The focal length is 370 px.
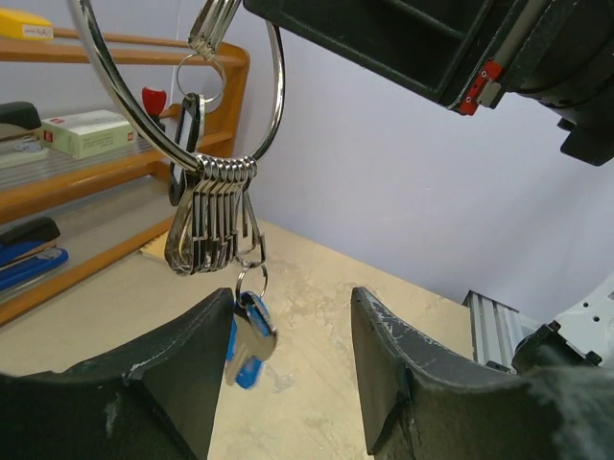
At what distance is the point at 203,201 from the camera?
0.387ft

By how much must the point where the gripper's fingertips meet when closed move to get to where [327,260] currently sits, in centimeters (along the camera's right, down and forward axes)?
(3.9, 2.7, 57.3)

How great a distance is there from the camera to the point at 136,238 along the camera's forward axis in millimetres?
585

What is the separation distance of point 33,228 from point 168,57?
0.905ft

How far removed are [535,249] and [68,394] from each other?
76.6 centimetres

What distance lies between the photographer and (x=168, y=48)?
0.568 m

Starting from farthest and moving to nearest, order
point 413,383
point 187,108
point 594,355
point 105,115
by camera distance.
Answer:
1. point 105,115
2. point 594,355
3. point 187,108
4. point 413,383

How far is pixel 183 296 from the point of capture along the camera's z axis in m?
0.528

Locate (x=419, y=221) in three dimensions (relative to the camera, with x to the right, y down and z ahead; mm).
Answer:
(209, -22, 723)

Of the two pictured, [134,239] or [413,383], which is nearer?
[413,383]

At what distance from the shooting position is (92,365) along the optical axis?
0.241ft

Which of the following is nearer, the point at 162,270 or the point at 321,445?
the point at 321,445

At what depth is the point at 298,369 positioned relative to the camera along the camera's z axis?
0.474m

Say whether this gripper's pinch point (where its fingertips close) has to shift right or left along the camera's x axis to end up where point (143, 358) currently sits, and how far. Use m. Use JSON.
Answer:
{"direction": "left", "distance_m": 0.027}

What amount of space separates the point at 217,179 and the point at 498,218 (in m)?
0.670

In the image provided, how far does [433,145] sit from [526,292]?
337mm

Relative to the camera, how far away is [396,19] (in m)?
0.138

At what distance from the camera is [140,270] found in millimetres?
550

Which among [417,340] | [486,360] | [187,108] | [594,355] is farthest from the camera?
[486,360]

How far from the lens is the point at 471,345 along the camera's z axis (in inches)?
23.99

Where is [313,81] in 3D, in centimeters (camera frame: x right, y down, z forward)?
(0.3, -28.1, 69.1)

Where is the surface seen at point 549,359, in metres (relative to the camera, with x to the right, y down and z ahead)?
(0.262, 0.140, 0.407)

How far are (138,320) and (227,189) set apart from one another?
0.419 meters

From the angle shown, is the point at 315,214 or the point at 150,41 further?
the point at 315,214

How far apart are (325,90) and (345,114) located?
0.057 meters

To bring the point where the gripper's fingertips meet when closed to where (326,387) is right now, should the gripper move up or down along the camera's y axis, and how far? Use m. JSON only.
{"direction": "down", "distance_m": 0.167}

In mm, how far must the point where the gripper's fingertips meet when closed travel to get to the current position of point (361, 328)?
39
